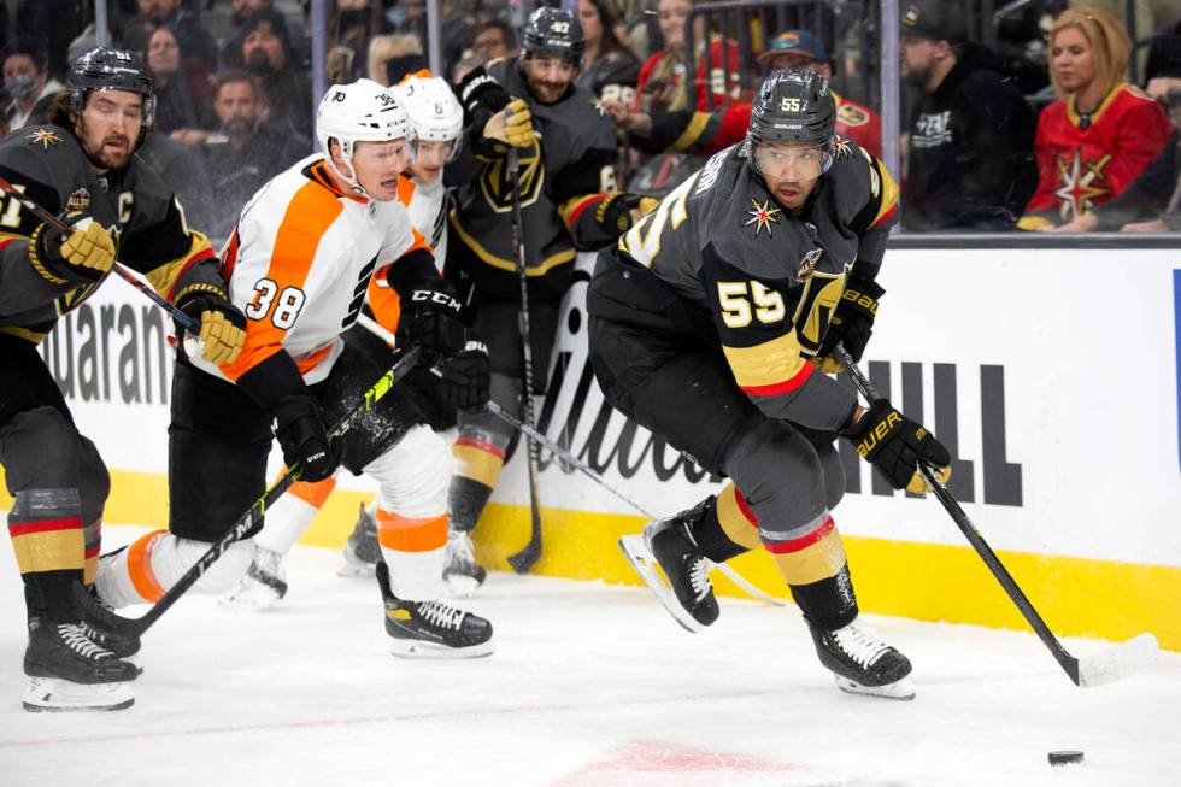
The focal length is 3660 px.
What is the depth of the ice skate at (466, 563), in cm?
985.9
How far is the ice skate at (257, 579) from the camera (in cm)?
954.7
